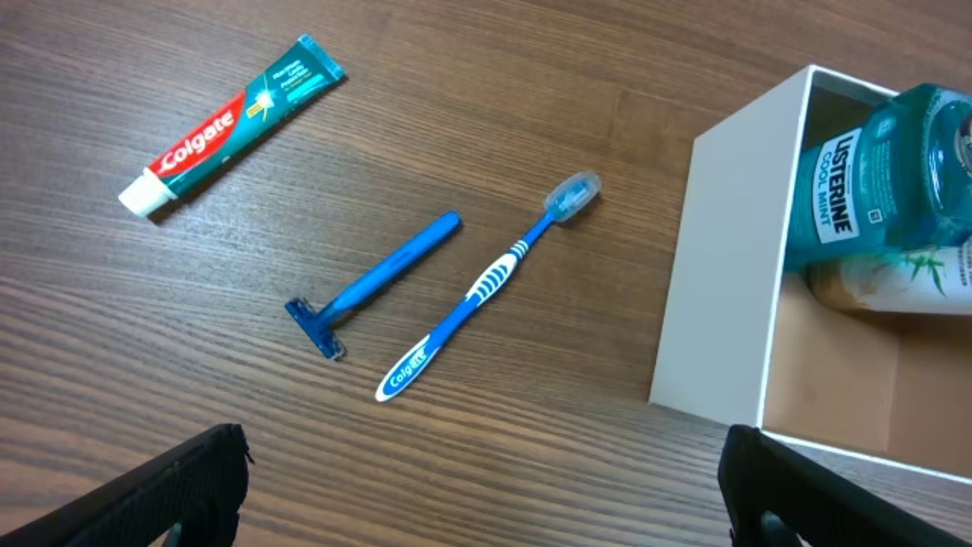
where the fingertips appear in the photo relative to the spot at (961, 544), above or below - above
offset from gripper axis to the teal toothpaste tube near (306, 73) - left by 109 millimeters, then up by 51 millimeters
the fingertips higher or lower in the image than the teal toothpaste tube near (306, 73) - lower
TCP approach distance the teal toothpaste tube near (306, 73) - 247 millimeters
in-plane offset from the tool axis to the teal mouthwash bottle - right by 171 millimeters, then up by 12 millimeters
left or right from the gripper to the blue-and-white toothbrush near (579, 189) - right
